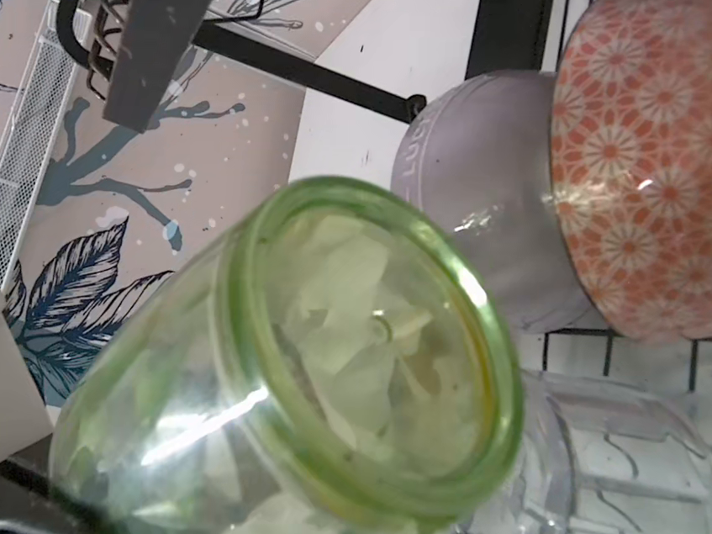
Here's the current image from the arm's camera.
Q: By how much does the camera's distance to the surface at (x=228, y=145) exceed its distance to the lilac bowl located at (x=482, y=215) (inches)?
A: 23.8 inches
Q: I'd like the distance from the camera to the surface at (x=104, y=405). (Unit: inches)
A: 4.3 inches
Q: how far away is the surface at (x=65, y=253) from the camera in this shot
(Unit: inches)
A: 27.8 inches
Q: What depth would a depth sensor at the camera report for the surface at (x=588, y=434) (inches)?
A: 7.0 inches
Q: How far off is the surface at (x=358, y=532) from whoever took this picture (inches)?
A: 3.5 inches
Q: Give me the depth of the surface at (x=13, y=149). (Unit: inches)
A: 24.7 inches
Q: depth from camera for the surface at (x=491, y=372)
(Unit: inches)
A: 3.8 inches
